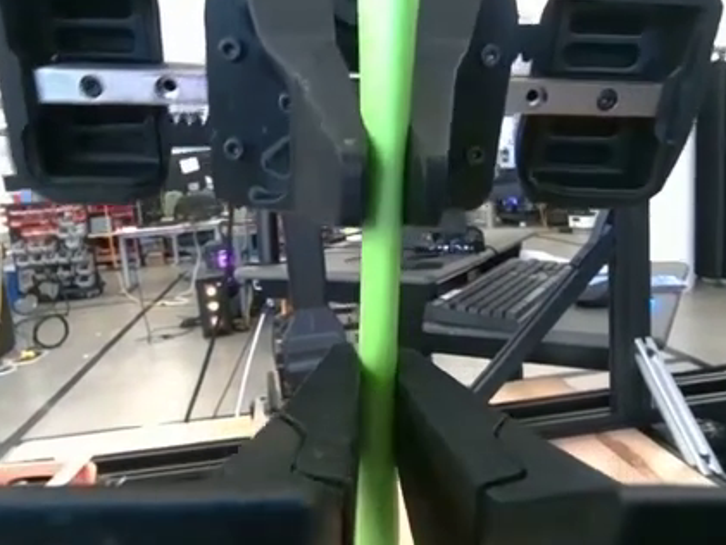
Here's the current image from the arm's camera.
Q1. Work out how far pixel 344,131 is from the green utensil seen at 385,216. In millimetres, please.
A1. About 16 millimetres apart.

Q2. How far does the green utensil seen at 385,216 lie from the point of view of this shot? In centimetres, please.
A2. Approximately 9.0 centimetres.

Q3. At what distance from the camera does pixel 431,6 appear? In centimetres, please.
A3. I'd estimate 13.0 centimetres.

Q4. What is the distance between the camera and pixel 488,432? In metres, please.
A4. That's 0.072 metres.

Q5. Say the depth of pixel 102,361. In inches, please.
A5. Roughly 147.0 inches.

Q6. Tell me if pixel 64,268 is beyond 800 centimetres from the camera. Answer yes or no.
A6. no

